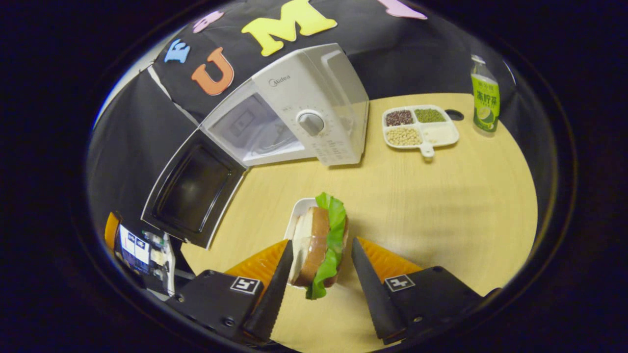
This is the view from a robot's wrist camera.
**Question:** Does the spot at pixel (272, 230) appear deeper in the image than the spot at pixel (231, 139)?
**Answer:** no

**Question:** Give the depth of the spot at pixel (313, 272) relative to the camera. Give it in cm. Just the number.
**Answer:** 10.7

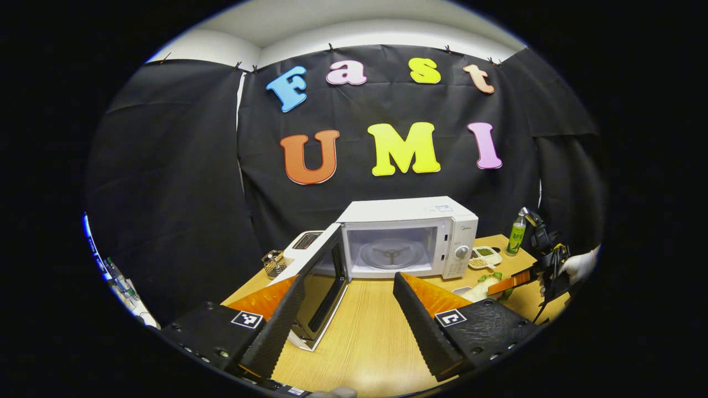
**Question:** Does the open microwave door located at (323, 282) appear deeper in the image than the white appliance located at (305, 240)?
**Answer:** no

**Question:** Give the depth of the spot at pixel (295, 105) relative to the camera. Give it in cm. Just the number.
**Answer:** 76.6

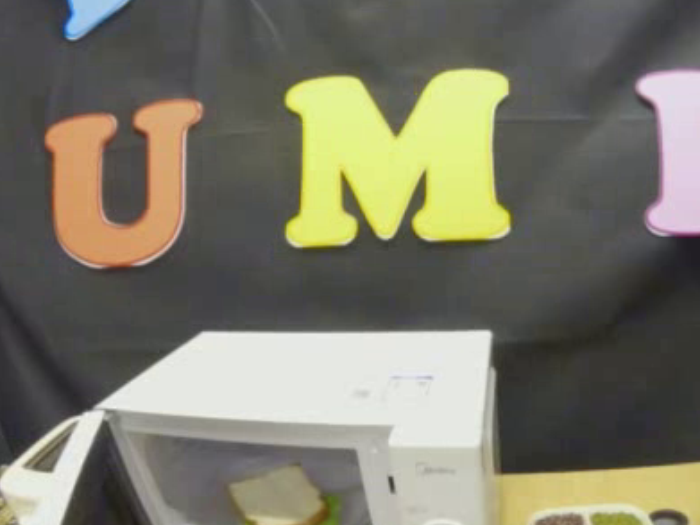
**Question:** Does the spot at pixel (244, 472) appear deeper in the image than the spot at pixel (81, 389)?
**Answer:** no

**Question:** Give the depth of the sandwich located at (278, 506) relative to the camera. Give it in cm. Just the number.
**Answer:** 62.8

